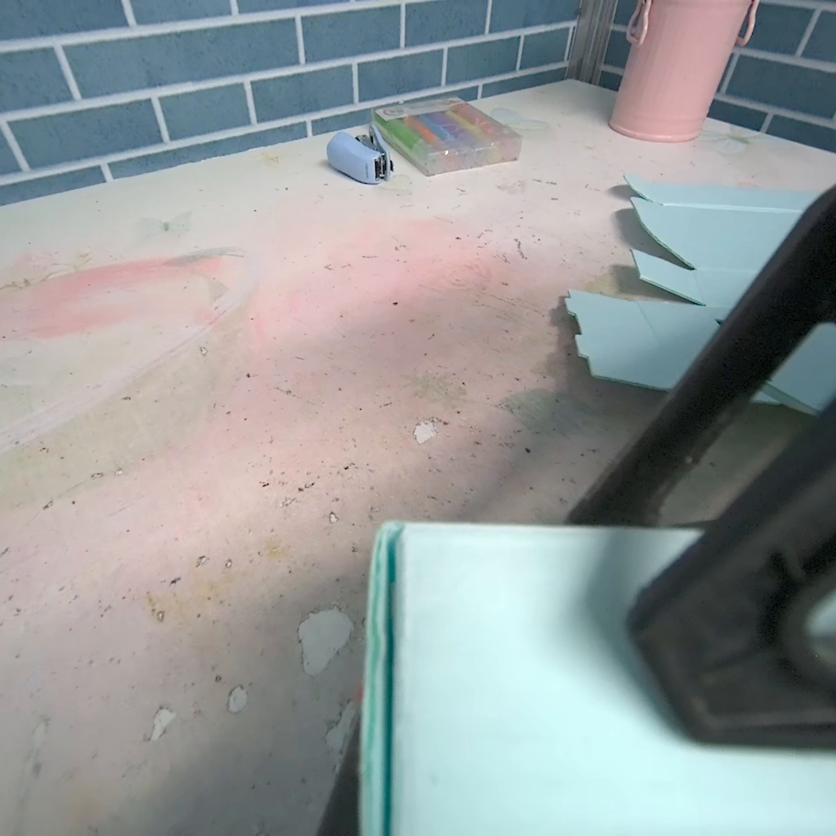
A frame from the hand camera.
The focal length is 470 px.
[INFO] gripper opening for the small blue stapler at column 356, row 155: 5.1 cm.
